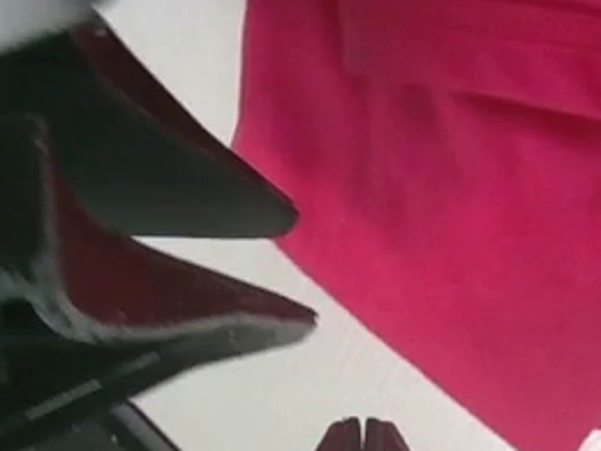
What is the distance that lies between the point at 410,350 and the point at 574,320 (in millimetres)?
54

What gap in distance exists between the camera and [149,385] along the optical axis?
19.7cm

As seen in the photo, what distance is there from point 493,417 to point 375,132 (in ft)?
0.297

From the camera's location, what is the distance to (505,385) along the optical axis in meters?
0.255

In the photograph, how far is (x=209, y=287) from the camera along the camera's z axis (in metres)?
0.177

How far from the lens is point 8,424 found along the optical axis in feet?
0.583

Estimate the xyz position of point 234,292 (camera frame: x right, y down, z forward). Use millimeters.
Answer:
(-13, 14, 184)

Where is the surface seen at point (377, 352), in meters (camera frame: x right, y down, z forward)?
(0.029, 0.046, 0.327)

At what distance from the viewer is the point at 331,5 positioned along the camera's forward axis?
9.61 inches

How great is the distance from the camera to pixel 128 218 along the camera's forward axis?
20.1 centimetres

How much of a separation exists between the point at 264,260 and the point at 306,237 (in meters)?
0.053

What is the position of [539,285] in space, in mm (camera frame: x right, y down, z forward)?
(64, 16, 238)

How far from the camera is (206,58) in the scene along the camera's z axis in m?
0.324

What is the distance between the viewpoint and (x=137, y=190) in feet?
0.631

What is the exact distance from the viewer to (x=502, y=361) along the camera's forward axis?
252 mm

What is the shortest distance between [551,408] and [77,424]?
0.434ft

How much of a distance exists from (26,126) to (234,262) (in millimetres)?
227

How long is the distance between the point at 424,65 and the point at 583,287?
0.071 meters
